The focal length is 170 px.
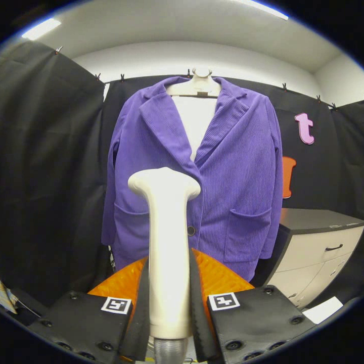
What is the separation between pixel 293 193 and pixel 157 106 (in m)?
1.015

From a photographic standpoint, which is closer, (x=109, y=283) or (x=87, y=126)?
(x=109, y=283)

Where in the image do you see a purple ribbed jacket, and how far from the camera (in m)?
(233,166), 0.330 m

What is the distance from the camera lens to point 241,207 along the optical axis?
32.2 cm

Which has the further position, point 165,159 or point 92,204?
point 92,204

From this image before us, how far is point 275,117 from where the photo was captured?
362 millimetres

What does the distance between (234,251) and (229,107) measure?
0.370m

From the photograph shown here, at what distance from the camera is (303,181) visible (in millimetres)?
899

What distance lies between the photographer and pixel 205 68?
1.195 feet

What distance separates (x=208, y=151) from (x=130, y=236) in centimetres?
26.4

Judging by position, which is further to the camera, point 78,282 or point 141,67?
point 141,67

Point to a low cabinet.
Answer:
[321,245]

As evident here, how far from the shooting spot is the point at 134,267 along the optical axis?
107 millimetres

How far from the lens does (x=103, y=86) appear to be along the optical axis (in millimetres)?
998

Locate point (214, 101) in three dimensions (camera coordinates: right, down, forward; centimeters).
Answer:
(8.4, -22.8, 35.8)

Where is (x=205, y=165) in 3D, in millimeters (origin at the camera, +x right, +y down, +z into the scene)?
(48, -36, 324)

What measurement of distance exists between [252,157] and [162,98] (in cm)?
26.2

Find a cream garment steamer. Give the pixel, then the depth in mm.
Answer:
(167, 237), 127 mm

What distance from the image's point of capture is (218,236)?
31.2 cm

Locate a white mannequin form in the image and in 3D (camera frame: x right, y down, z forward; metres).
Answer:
(195, 118), at (0.032, -0.165, 0.353)

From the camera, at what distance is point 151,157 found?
1.111 ft
